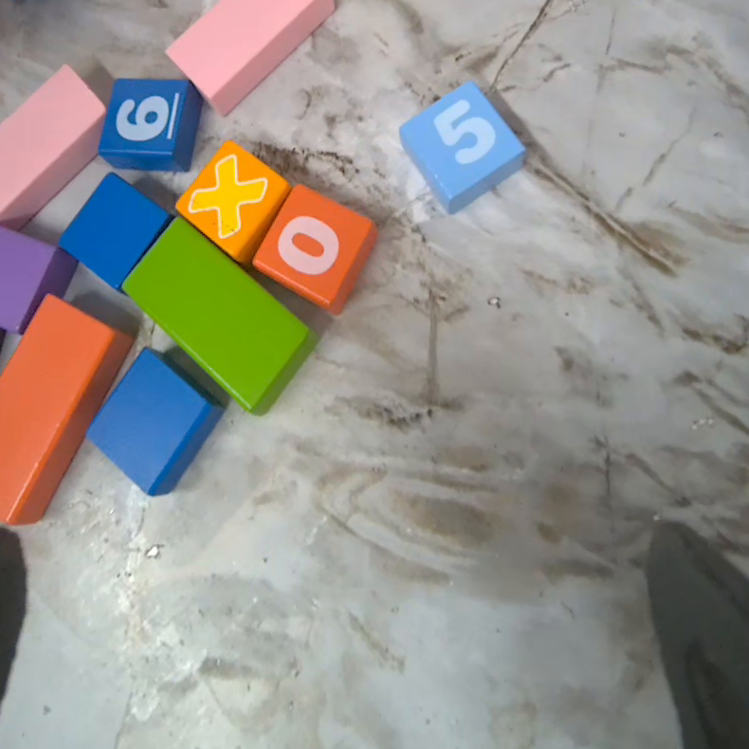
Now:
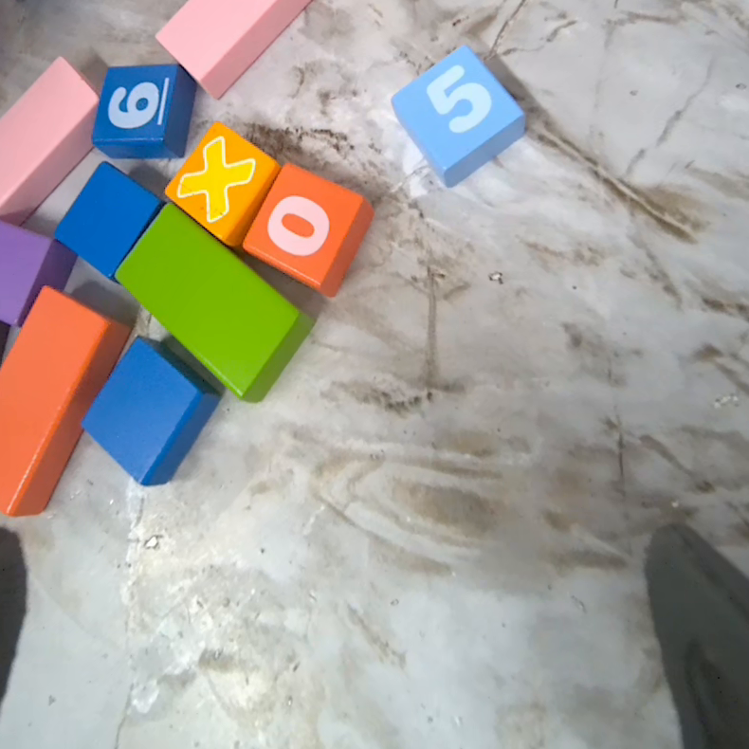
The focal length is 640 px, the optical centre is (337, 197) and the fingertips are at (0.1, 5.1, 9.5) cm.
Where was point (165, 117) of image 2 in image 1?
[174, 131]
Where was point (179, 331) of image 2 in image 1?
[187, 343]
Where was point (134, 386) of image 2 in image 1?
[140, 396]
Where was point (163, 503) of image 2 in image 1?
[165, 513]
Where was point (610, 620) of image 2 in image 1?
[596, 625]
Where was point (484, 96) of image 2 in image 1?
[488, 130]
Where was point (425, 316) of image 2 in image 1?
[426, 336]
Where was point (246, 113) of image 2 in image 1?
[253, 131]
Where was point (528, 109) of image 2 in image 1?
[527, 144]
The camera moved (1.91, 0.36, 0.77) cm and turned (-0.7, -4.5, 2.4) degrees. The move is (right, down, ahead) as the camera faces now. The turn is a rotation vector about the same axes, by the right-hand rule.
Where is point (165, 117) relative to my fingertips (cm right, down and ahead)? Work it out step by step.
Match in image 1: (174, 131)
Lens distortion: small
Without the rotation = (174, 131) rotated by (0.7, 4.5, -2.4) degrees = (224, 130)
Disparity in x = 224 − 165 = 59 px
Pixels from centre = 224 − 337 = -113 px
Depth = (focal length × move right − pixels from centre × move ahead) / disparity = (640 × 1.91 − (-113) × 0.77) / 59 = (1222.4 − (-87.01)) / 59 = 1309.41 / 59 = 22.2 cm
Right of the camera ≈ -6.0 cm
Down from the camera ≈ -2.6 cm
From the fingertips = (right, down, depth) − fingertips = (-6.0, -2.6, 22.2) − (0.1, 5.1, 9.5) = (-6.1, -7.7, 12.7) cm
Between the fingers? no
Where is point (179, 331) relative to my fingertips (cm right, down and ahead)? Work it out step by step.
Match in image 1: (187, 343)
Lens distortion: small
Without the rotation = (187, 343) rotated by (0.7, 4.5, -2.4) degrees = (245, 338)
Disparity in x = 245 − 179 = 66 px
Pixels from centre = 245 − 337 = -92 px
Depth = (focal length × move right − pixels from centre × move ahead) / disparity = (640 × 1.91 − (-92) × 0.77) / 66 = (1222.4 − (-70.84)) / 66 = 1293.24 / 66 = 19.6 cm
Right of the camera ≈ -4.8 cm
Down from the camera ≈ 3.8 cm
From the fingertips = (right, down, depth) − fingertips = (-4.8, 3.8, 19.6) − (0.1, 5.1, 9.5) = (-4.9, -1.3, 10.1) cm
Between the fingers? no
